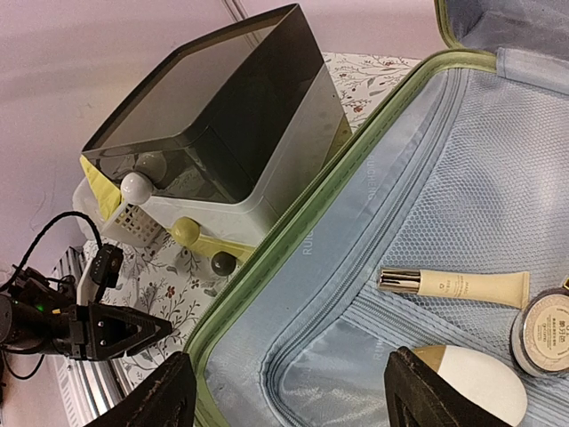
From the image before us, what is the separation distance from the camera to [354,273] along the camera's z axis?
0.21 m

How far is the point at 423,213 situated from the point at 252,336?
159mm

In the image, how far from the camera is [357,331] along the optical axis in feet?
0.65

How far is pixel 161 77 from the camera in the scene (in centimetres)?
31.5

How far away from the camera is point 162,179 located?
23.1 centimetres

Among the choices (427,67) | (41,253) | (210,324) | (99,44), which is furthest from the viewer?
(41,253)

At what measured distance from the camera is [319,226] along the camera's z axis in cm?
23.0

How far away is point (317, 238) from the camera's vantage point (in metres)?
0.23

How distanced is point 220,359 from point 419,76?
1.006 feet

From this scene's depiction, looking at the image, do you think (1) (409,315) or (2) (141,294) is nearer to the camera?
(1) (409,315)

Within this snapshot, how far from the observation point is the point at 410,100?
0.26 metres

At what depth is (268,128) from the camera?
0.23 metres

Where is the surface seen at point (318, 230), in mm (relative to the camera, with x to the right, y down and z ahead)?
(25, 14, 229)

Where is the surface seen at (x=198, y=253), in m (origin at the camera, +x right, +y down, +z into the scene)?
(-0.125, 0.060, 0.418)

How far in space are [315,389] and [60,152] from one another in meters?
0.70

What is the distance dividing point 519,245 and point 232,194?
0.746 ft

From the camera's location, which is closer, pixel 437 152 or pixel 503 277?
pixel 503 277

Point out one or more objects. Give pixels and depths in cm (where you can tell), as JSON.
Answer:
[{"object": "cream tube", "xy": [453, 285], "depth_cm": 18.3}, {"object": "round compact", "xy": [542, 330]}]
